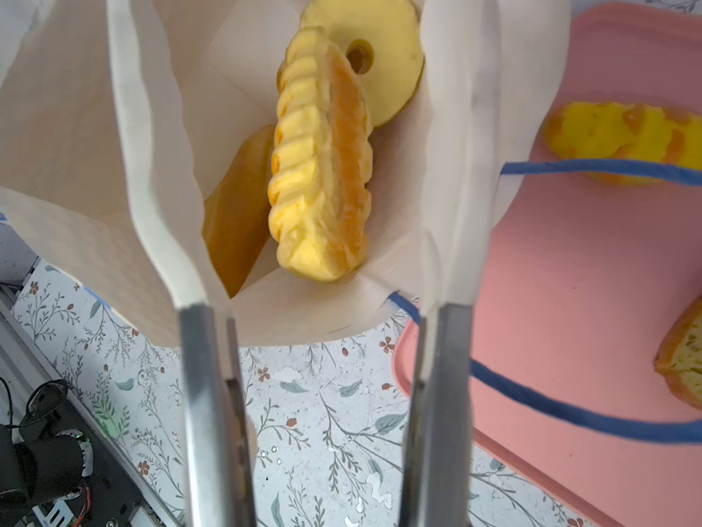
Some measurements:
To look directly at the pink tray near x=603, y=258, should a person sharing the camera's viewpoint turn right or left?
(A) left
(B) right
B
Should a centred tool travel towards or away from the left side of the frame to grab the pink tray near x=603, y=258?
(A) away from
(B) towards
A
